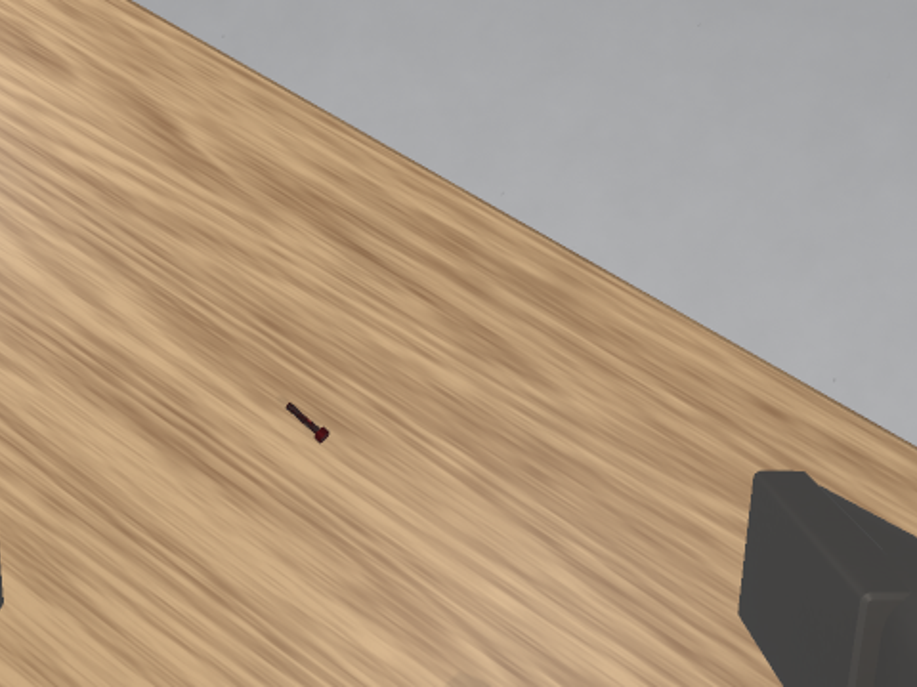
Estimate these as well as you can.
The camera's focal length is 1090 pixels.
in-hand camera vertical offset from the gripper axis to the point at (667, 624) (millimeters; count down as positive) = 128
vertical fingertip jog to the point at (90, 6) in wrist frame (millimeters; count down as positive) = -75
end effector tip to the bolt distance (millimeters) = 260
